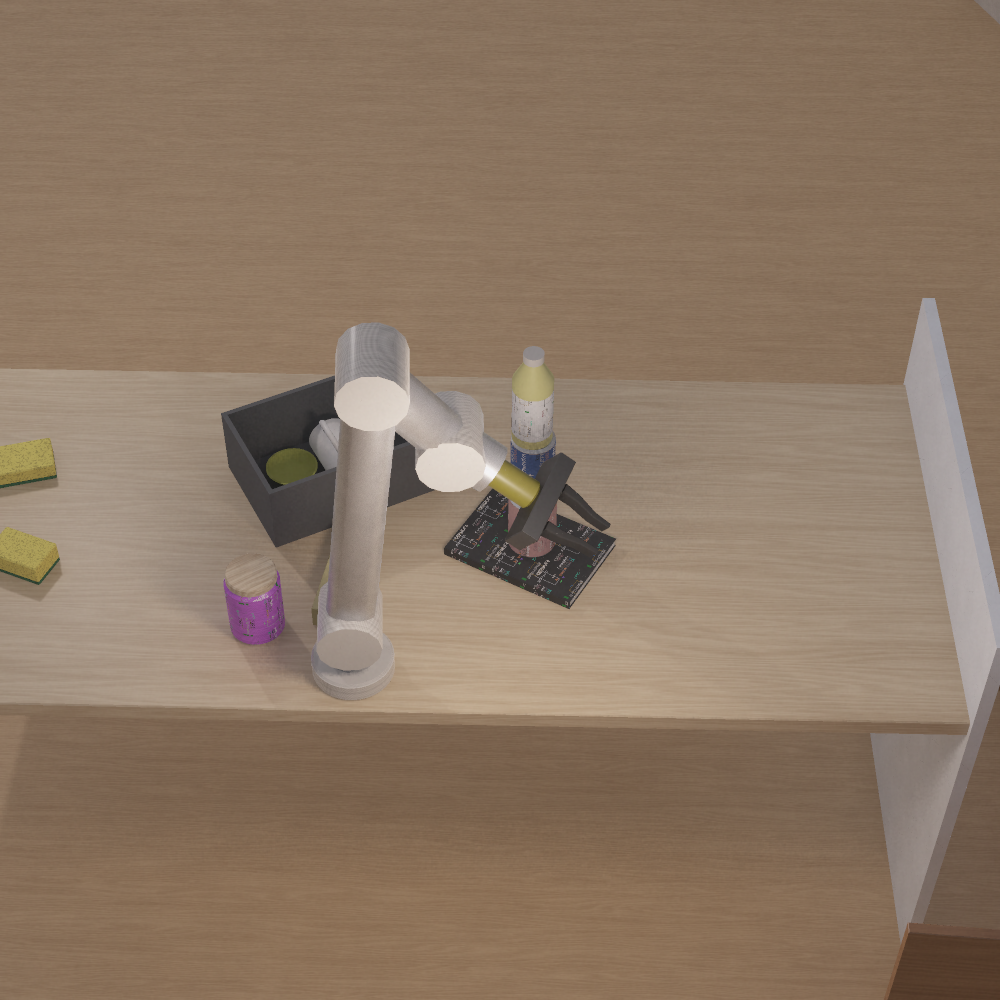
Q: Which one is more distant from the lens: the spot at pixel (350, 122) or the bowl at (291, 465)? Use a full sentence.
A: Of the two, the spot at pixel (350, 122) and the bowl at (291, 465), the farther is the spot at pixel (350, 122).
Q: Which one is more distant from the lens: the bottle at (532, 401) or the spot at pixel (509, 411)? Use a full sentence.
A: Of the two, the bottle at (532, 401) and the spot at pixel (509, 411), the farther is the spot at pixel (509, 411).
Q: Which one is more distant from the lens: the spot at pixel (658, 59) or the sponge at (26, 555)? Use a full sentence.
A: Of the two, the spot at pixel (658, 59) and the sponge at (26, 555), the farther is the spot at pixel (658, 59).
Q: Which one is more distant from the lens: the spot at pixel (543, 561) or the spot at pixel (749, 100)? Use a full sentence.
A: Of the two, the spot at pixel (543, 561) and the spot at pixel (749, 100), the farther is the spot at pixel (749, 100).
